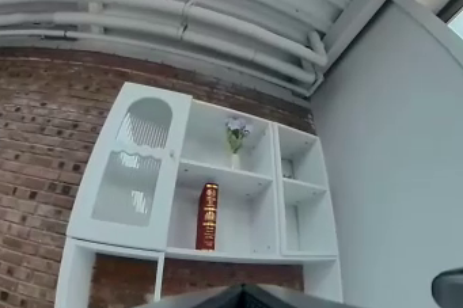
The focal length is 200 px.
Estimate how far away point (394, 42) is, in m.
0.932
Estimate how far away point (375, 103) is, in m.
1.065
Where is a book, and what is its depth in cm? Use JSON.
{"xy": [207, 215], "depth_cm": 75.1}
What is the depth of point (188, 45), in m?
1.245
